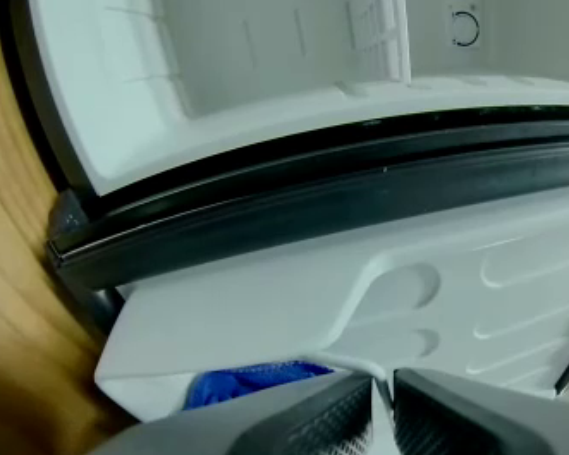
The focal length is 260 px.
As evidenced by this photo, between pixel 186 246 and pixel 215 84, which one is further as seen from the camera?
pixel 215 84

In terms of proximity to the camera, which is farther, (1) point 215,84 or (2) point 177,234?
(1) point 215,84

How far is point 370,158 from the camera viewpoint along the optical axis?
0.11 meters

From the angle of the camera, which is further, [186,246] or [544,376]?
[544,376]

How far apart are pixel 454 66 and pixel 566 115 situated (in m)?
0.21

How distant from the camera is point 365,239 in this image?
0.12 m

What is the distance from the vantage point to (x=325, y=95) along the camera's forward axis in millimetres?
171

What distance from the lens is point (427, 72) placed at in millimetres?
271

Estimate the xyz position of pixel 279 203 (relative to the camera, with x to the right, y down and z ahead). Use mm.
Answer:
(-2, -10, 115)

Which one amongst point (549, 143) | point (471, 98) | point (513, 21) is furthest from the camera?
point (513, 21)

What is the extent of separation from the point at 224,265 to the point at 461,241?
0.12m

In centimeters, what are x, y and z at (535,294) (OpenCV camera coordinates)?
(18.2, 5.1, 12.9)

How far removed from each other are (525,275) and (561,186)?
2.82 inches

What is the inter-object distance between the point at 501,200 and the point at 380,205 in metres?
0.07

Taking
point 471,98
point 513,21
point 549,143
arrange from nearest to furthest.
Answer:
1. point 549,143
2. point 471,98
3. point 513,21

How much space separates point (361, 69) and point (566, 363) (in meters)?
0.46

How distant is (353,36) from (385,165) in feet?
0.88

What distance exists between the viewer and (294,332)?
0.09m

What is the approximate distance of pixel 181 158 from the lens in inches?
6.10

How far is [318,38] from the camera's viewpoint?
28.2cm

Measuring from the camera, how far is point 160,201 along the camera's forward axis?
12.7 cm

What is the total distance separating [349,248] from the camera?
0.381ft

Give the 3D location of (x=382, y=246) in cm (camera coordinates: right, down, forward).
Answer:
(4.3, 0.8, 10.9)
